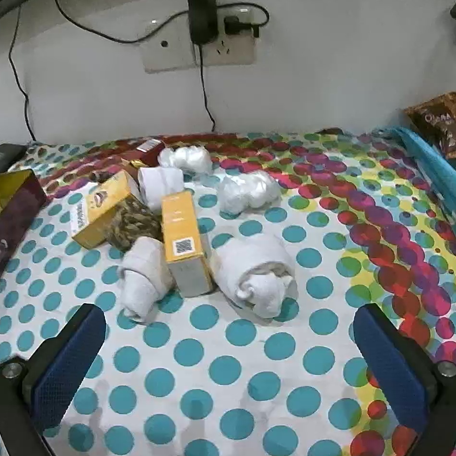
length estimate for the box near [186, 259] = 99 mm
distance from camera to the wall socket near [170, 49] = 381 mm
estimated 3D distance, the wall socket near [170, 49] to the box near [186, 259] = 329 mm
